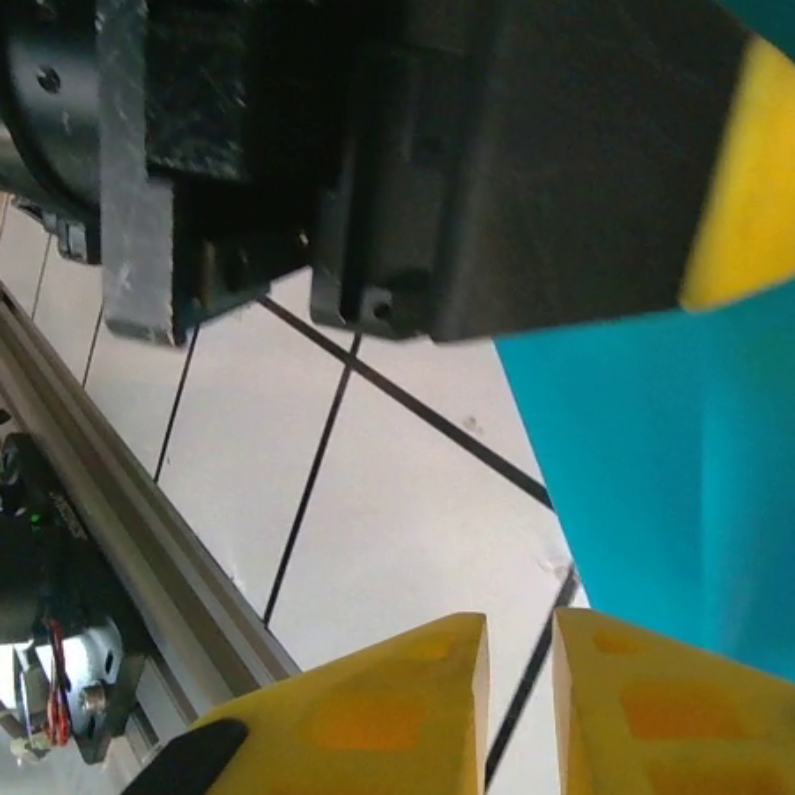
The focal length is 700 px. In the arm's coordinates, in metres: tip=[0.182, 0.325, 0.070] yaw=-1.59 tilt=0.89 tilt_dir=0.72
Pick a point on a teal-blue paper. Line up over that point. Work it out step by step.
Teal-blue paper: at (693, 436)
Where the gripper would land: (710, 594)
Offset right in the image ≈ -0.002 m
Offset up in the image ≈ 0.032 m
Image right, in the arm's axes = (cos(yaw), sin(yaw)) = (cos(-1.59), sin(-1.59)) = (-0.019, -1.000)
Image up, in the arm's axes = (-sin(yaw), cos(yaw)) = (1.000, -0.019)
Move = offset right × image right + offset up × image up = -0.002 × (-0.019, -1.000) + 0.032 × (1.000, -0.019) = (0.032, 0.001) m
Goal = tip + move = (0.182, 0.325) + (0.032, 0.001) = (0.214, 0.326) m
Length of the move = √(0.032² + 0.001²) = 0.032 m
Already lined up (within 0.02 m)? 0.032 ≥ 0.02, so no
